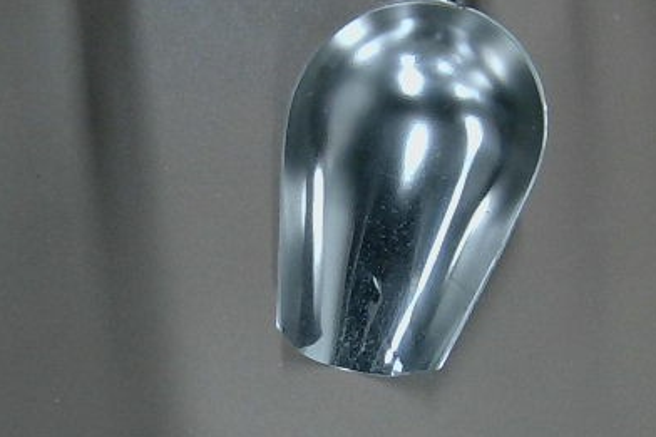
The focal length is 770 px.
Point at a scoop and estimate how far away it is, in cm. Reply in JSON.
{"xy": [409, 201], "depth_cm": 30.6}
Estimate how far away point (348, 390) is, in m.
0.34
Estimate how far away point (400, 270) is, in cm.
31.2
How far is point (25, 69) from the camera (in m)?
0.33
